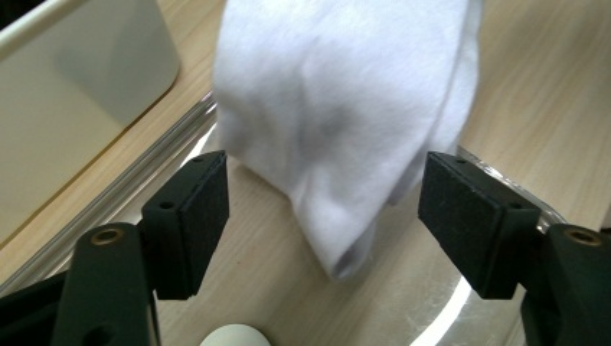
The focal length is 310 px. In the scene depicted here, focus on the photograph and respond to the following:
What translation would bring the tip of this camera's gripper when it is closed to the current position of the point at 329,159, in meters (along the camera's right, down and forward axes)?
(-0.002, -0.007, -0.006)

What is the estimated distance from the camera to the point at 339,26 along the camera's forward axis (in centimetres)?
10.4

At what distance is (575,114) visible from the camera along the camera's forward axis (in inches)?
7.13

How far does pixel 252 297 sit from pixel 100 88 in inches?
4.55

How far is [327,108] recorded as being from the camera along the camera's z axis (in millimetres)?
99

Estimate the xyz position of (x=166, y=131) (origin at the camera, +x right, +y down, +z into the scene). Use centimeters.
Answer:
(-7.6, -2.3, 17.1)

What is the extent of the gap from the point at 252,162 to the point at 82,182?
99 millimetres

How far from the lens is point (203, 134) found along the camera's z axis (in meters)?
0.17

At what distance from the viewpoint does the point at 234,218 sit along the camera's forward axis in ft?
0.51

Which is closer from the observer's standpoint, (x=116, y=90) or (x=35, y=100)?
(x=35, y=100)

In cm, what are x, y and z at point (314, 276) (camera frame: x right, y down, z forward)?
(0.4, 4.8, 14.7)

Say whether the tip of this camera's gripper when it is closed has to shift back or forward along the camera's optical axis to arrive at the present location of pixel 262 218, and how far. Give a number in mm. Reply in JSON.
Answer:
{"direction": "forward", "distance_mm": 45}

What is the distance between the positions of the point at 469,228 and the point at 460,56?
6.0 cm

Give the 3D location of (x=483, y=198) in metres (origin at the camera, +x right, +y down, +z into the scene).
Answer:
(0.040, 0.006, 0.071)

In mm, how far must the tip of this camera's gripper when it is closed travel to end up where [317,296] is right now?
64

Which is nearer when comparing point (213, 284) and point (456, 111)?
point (456, 111)

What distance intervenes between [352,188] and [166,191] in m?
0.06

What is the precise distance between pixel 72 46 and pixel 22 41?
0.051 ft

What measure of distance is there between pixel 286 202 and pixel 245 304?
51mm

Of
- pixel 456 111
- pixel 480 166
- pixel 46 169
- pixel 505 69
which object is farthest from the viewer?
pixel 505 69

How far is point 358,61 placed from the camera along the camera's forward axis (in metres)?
0.10

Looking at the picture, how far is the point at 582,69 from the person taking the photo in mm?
192

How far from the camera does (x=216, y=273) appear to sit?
5.79 inches

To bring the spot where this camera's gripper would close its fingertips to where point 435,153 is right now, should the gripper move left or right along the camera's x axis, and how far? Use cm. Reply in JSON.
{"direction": "right", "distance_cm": 2.9}

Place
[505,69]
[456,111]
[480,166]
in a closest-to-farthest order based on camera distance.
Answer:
[456,111]
[480,166]
[505,69]

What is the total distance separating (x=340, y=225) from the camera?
107 mm

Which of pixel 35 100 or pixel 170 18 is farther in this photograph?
pixel 170 18
